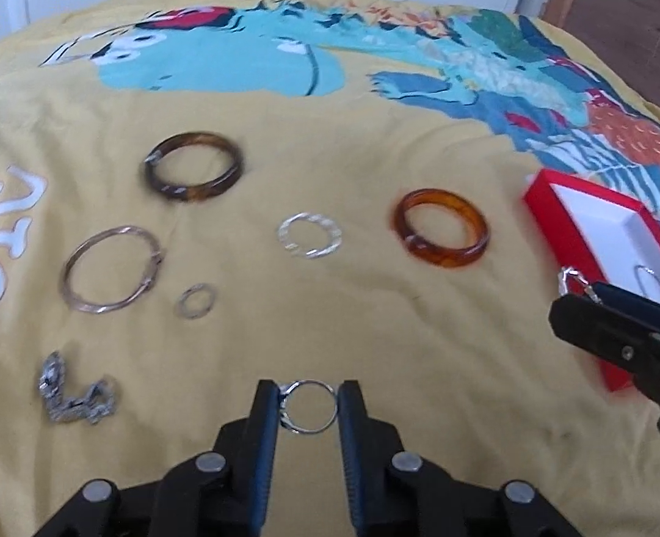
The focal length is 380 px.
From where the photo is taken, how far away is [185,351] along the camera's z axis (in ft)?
0.577

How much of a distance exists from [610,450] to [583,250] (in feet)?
0.495

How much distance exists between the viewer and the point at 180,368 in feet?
0.556

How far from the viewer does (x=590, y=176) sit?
395mm

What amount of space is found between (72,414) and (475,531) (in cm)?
17.2

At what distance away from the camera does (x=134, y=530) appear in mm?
55

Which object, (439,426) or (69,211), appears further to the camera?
(69,211)

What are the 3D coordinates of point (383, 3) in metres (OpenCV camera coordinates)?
(0.164, -0.773, 0.888)

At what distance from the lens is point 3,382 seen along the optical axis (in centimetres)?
13.2

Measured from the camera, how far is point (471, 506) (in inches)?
2.50

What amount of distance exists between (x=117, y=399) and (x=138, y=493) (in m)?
0.107

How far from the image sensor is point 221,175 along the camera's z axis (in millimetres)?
257

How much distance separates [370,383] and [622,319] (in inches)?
4.86

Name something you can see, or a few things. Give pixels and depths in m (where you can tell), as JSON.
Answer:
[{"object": "yellow bedspread", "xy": [375, 345], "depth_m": 0.199}, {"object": "amber bangle", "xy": [443, 259]}, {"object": "dark bangle", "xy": [192, 196]}, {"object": "small silver ring", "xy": [296, 428]}, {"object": "thin large hoop", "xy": [69, 279]}]

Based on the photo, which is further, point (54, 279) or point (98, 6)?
point (98, 6)

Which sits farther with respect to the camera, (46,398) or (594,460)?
(594,460)

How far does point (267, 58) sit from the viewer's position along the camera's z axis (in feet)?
1.422

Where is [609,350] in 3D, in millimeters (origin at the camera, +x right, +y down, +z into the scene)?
(101, 27, 105)
